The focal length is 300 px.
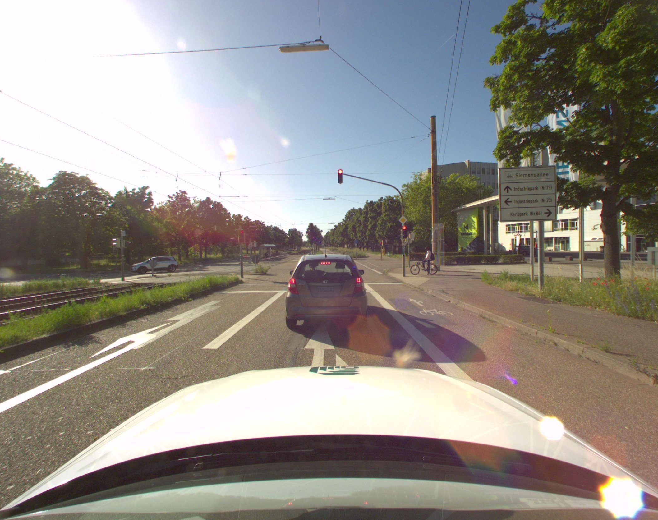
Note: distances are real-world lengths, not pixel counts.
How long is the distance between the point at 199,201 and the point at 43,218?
108 feet

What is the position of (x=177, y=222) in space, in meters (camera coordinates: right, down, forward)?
(-27.52, -6.72, 54.96)

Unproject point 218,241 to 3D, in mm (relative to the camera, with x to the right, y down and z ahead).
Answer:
(-25149, -4254, 69033)

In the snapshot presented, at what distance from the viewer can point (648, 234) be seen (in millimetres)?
10865

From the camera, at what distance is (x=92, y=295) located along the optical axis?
12740 mm

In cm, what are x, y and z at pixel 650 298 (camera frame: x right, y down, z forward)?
(703, 82, 659)

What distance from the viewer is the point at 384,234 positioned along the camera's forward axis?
54.4 m

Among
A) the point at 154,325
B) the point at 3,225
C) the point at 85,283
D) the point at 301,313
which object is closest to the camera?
the point at 301,313

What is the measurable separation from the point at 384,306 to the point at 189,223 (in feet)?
179

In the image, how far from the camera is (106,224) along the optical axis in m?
39.1

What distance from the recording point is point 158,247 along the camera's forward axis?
5509 centimetres

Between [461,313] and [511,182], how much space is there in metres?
5.31

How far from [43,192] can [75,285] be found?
32.0 metres

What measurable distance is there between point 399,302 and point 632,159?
8.76m

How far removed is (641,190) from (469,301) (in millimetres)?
7806

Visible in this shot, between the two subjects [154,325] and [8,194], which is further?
[8,194]

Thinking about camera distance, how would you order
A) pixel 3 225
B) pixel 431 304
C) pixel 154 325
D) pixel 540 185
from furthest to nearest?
1. pixel 3 225
2. pixel 540 185
3. pixel 431 304
4. pixel 154 325

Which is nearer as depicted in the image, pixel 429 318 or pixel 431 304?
pixel 429 318

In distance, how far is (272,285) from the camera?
14.8m

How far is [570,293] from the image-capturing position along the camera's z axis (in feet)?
28.5

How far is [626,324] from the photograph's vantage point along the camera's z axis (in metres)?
5.81

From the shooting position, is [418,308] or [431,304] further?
[431,304]

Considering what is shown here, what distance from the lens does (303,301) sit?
582 cm
